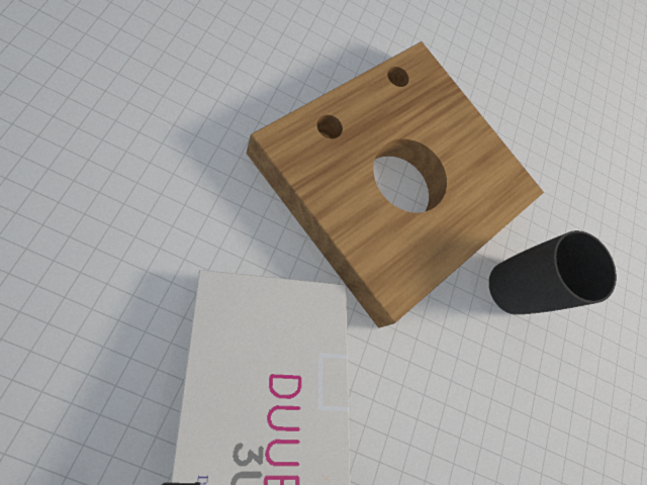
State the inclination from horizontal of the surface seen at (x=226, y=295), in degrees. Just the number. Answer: 9
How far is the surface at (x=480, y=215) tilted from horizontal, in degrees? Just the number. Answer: 0
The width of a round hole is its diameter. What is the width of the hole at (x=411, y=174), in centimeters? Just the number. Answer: 4.2
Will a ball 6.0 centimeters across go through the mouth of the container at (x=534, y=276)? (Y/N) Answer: N
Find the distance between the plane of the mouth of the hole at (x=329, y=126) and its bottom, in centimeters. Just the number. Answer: 1.8
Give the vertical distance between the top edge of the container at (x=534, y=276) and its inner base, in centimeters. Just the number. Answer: 4.7
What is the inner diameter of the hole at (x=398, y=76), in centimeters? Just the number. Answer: 1.3
